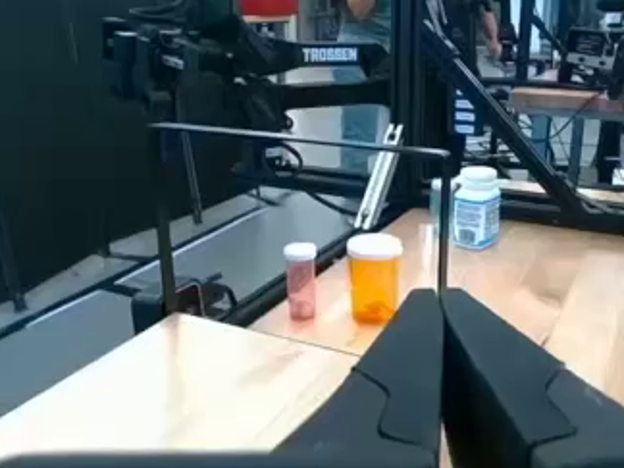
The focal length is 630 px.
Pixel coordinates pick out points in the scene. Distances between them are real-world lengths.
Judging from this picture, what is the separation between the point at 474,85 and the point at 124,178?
226.3cm

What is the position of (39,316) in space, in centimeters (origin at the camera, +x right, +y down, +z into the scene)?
(-104.7, 31.9, 259.6)

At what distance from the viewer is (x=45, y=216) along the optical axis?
8.246 ft

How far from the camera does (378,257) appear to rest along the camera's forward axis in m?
0.509

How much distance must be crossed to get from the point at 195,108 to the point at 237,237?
75.83 inches

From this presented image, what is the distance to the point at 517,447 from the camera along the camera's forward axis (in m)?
0.066

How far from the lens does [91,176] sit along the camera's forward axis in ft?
8.689

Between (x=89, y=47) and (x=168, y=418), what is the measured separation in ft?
8.143

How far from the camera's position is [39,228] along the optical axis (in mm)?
2498

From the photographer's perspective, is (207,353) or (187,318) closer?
(207,353)

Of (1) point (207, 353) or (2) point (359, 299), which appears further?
(2) point (359, 299)

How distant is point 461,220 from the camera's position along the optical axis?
679 mm

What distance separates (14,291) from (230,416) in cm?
234.2

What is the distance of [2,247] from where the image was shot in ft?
7.836

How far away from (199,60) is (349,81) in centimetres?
27.0

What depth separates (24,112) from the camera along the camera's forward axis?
7.792 ft

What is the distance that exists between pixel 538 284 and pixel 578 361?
13.7 cm

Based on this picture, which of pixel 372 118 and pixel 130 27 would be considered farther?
pixel 372 118

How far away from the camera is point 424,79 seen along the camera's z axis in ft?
2.637

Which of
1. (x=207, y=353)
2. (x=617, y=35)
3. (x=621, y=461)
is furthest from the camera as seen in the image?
(x=617, y=35)

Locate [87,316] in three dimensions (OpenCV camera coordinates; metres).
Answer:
(-0.871, 0.323, 2.608)

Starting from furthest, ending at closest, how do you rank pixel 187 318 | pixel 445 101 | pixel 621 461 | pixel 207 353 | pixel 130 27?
pixel 130 27 > pixel 445 101 > pixel 187 318 > pixel 207 353 > pixel 621 461

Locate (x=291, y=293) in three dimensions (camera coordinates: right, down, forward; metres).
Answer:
(-0.015, 0.051, 0.546)
